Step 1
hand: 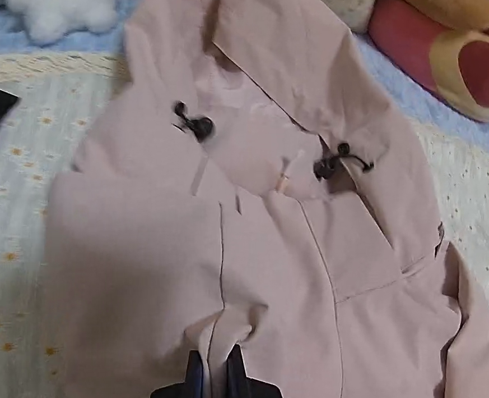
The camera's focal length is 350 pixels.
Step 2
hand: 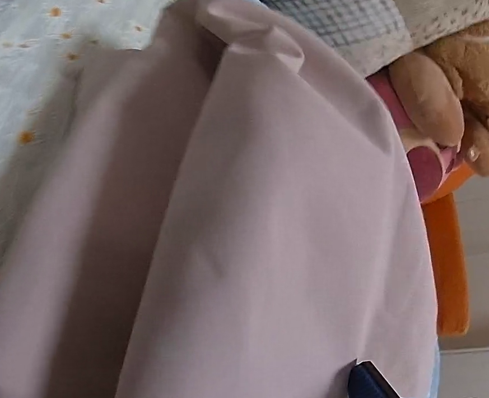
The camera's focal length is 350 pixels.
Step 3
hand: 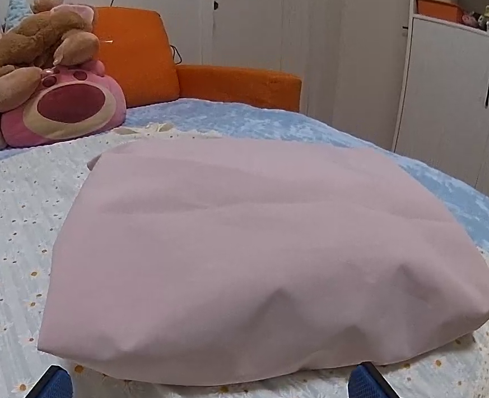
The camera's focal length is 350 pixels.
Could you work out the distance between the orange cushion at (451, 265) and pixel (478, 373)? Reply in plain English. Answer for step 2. The orange cushion at (451, 265) and pixel (478, 373) sit about 1.104 m from each other.
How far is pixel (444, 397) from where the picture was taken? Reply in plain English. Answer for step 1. From the lens, pixel (444, 397) is about 0.193 m away.
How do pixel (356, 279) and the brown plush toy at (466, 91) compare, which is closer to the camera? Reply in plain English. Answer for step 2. Comparing how far pixel (356, 279) and the brown plush toy at (466, 91) are from the camera, the nearer is pixel (356, 279).
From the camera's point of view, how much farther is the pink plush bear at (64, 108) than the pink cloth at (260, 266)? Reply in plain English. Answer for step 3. Compared with the pink cloth at (260, 266), the pink plush bear at (64, 108) is farther from the lens by 0.597 m.
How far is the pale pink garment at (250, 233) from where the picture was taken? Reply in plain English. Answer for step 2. The camera is separated from the pale pink garment at (250, 233) by 0.083 m.
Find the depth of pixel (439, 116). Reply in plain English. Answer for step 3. The photo places pixel (439, 116) at a depth of 1.506 m.
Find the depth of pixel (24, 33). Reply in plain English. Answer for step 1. The range from the camera to pixel (24, 33) is 0.289 m.
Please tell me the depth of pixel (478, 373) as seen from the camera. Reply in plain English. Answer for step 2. Measured from the camera, pixel (478, 373) is 1.418 m away.
